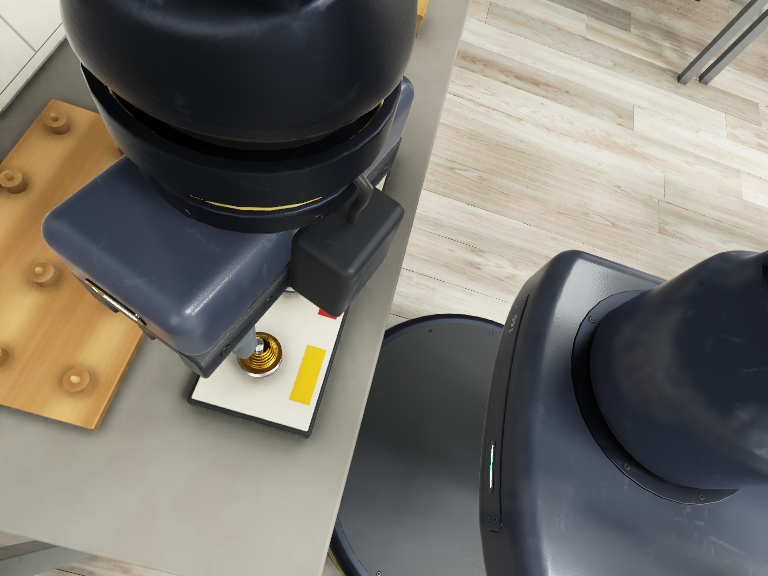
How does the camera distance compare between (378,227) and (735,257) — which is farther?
(735,257)

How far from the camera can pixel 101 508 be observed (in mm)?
286

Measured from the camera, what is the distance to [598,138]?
1663 mm

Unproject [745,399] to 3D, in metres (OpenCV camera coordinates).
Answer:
(0.197, 0.061, 0.255)

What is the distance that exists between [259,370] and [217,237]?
7.66 inches

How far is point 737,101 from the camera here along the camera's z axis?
1924 millimetres

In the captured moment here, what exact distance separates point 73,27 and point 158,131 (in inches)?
1.26

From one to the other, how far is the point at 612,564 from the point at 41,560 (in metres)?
0.775

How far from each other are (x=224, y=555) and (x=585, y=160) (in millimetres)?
1649

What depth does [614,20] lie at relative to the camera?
1972 mm

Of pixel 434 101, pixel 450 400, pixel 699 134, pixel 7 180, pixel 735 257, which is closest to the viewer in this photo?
pixel 735 257

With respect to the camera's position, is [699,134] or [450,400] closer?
[450,400]

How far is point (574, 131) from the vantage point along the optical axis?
5.417ft

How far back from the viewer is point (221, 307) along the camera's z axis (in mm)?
117

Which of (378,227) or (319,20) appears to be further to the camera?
(378,227)

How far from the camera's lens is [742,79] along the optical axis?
6.545 feet

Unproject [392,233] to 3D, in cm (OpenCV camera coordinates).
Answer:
(0.3, -1.7, 14.5)

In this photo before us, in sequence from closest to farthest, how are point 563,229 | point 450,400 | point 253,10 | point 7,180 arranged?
point 253,10
point 7,180
point 450,400
point 563,229

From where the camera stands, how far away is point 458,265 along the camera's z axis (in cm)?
133.2

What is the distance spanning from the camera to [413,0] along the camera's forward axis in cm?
8.9

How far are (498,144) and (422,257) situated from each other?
529 mm

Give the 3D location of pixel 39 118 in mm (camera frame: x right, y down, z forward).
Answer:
(-274, -135, 372)

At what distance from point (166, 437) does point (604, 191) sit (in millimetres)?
1592
